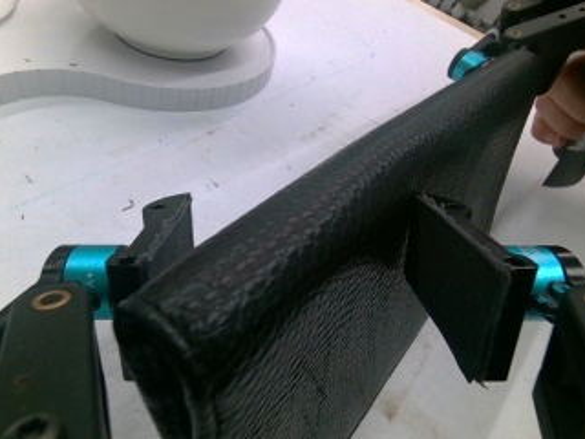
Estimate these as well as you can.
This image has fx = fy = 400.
the spot at pixel (x=123, y=44) z-depth - 23.4 centimetres
the spot at pixel (x=154, y=156) depth estimate - 19.8 centimetres
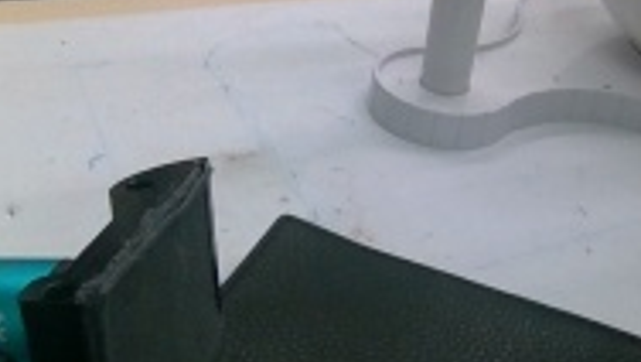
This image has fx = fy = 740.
the spot at pixel (x=526, y=203) z-depth - 25.8 centimetres
the spot at pixel (x=431, y=189) depth estimate - 26.1 centimetres
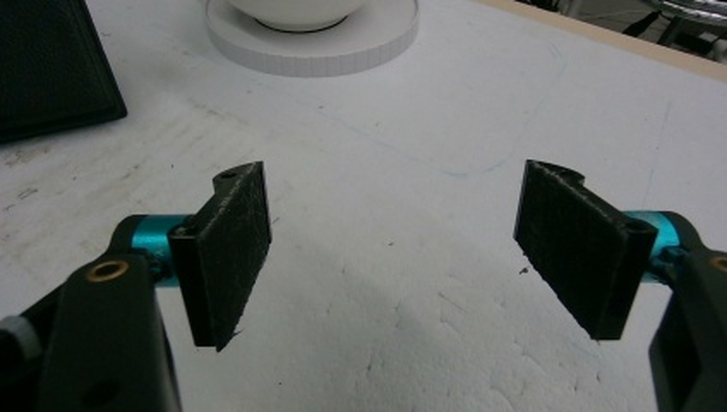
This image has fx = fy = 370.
the spot at pixel (x=336, y=72) z-depth - 25.3 centimetres
the spot at pixel (x=292, y=278) depth estimate - 16.1 centimetres
